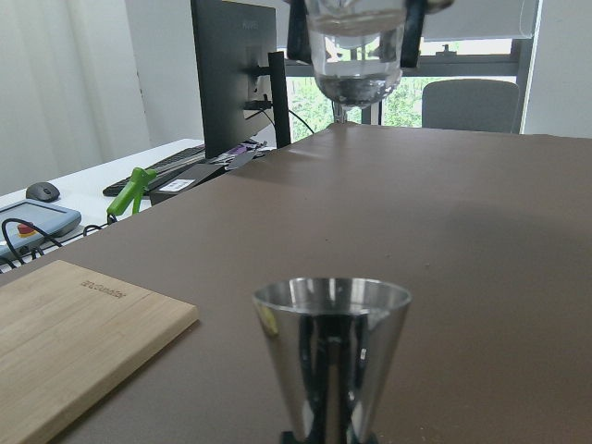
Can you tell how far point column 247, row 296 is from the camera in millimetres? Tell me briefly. Depth: 492mm.
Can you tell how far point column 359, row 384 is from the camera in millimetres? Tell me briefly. Depth: 112mm.
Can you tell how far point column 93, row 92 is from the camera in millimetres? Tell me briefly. Depth: 2356mm.
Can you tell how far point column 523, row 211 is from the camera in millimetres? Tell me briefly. Depth: 675mm.
